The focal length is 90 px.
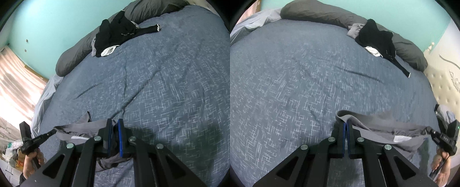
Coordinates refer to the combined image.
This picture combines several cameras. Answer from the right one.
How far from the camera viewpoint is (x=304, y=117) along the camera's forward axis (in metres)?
0.157

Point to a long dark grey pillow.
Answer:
(319, 13)

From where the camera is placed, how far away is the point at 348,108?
8.09 inches

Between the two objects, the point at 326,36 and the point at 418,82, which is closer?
the point at 326,36

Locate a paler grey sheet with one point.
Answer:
[251,21]

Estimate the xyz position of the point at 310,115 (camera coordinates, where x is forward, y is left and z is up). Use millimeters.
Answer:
(163, 69, -35)

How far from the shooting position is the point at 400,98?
0.325 metres

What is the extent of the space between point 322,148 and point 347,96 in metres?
0.166

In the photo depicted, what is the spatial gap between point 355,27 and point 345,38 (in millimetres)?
181

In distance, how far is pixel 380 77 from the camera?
13.32 inches

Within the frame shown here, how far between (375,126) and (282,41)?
1.519 feet

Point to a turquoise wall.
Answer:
(388, 8)

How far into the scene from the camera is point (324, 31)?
0.431m

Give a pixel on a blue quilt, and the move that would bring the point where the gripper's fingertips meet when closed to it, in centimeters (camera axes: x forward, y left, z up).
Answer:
[301,80], offset (6.3, 10.5, 7.7)

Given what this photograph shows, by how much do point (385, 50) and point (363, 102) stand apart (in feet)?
1.785

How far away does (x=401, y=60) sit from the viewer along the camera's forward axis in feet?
2.325

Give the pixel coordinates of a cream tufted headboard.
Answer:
(442,86)

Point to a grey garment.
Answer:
(373, 122)

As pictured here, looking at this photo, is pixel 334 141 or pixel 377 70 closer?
pixel 334 141

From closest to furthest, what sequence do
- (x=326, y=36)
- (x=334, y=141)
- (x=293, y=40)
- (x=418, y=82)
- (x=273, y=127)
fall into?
(x=334, y=141), (x=273, y=127), (x=293, y=40), (x=326, y=36), (x=418, y=82)

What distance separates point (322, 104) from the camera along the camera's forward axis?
18.5 centimetres

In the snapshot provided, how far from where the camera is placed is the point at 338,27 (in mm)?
560

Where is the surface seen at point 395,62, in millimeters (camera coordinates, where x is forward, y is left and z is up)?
(563, -376, 270)
